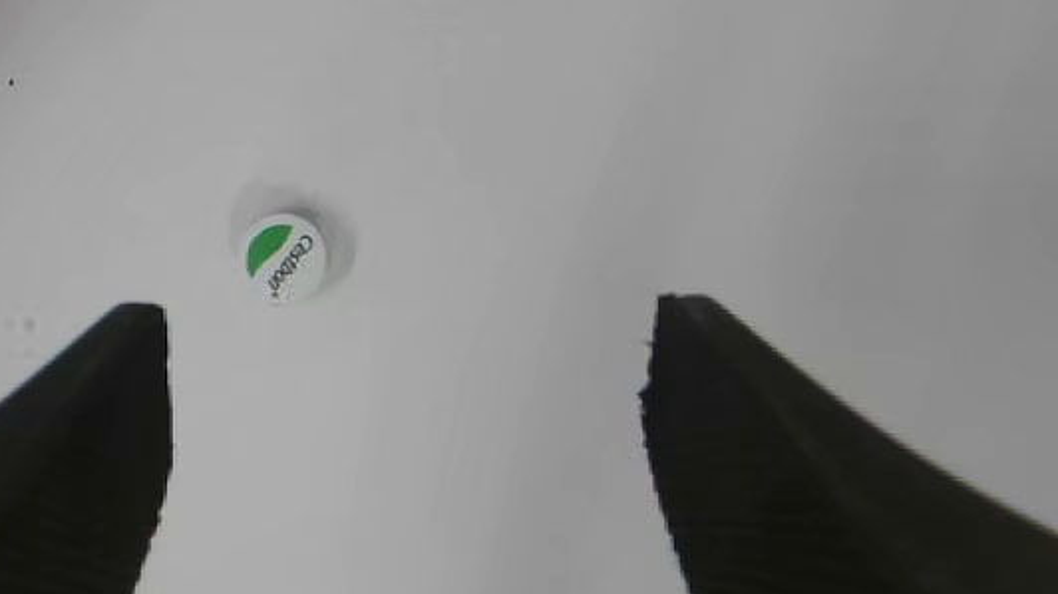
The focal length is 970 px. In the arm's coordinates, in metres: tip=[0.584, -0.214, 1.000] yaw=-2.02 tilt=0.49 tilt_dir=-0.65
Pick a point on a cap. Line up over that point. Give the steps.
Cap: at (285, 259)
Going straight down, the gripper lands at: (338, 276)
Offset right in the image ≈ -0.019 m
Offset up in the image ≈ 0.007 m
Image right, in the arm's axes = (cos(yaw), sin(yaw)) = (cos(-2.02), sin(-2.02)) = (-0.434, -0.901)
Image up, in the arm's axes = (-sin(yaw), cos(yaw)) = (0.901, -0.434)
Move = offset right × image right + offset up × image up = -0.019 × (-0.434, -0.901) + 0.007 × (0.901, -0.434) = (0.015, 0.014) m
Goal = tip + move = (0.584, -0.214) + (0.015, 0.014) = (0.599, -0.200) m
Length of the move = √(0.015² + 0.014²) = 0.021 m
Lined up to begin with (within 0.02 m)? 0.021 ≥ 0.02, so no
